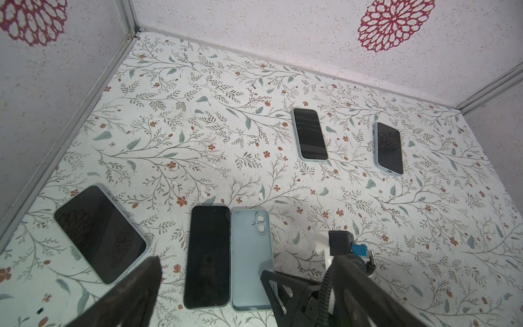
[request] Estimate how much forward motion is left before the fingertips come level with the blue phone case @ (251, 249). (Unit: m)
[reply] ~0.170 metres.
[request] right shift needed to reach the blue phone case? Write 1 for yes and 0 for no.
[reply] 1
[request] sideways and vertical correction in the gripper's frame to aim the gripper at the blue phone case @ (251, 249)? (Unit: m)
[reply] 0.013 metres right / 0.194 metres down.
